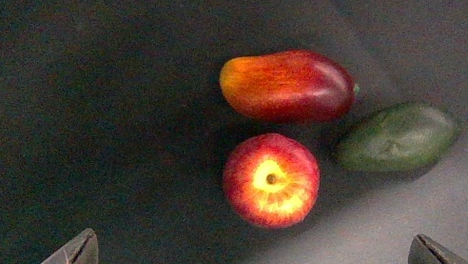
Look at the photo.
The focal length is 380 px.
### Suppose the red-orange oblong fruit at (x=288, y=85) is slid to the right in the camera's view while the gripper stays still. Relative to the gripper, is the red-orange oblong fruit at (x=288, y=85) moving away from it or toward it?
away from it

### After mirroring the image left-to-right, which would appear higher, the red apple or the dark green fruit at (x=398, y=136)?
the dark green fruit

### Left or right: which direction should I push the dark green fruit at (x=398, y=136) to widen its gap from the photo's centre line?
right

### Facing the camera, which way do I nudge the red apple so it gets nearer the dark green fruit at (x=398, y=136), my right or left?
left

